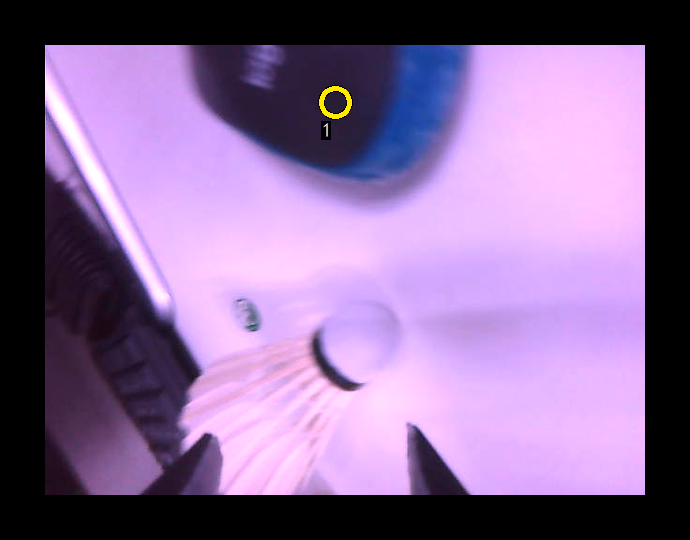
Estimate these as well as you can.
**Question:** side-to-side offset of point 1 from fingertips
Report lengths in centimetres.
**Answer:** right 0.6 cm

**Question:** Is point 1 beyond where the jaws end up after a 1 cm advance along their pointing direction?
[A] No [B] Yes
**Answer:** B

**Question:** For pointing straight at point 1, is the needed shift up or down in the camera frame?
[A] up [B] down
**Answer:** A

